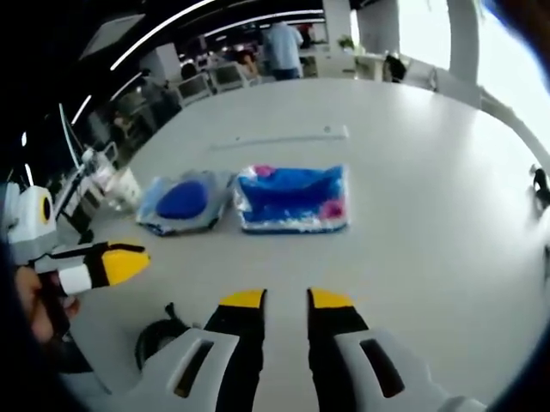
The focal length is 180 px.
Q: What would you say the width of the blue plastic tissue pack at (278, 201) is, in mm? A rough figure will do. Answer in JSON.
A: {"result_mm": 140}
